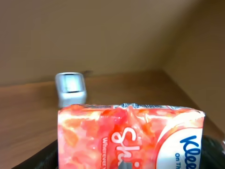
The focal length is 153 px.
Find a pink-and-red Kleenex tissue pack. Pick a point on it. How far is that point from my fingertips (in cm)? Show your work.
Where the fingertips would meet: pixel (129, 138), depth: about 9.5 cm
Pink-and-red Kleenex tissue pack: pixel (130, 136), depth: about 7.3 cm
Ahead = object depth - fingertip depth = 7.3 - 9.5 = -2.2 cm
Right of the fingertips: about 0.1 cm
Down from the fingertips: about -0.9 cm
Straight-line distance = sqrt(ahead^2 + right^2 + down^2) = sqrt((-2.2)^2 + 0.1^2 + (-0.9)^2) = 2.4 cm
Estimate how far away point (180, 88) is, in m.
1.088
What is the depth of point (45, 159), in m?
0.063
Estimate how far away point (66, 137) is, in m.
0.069
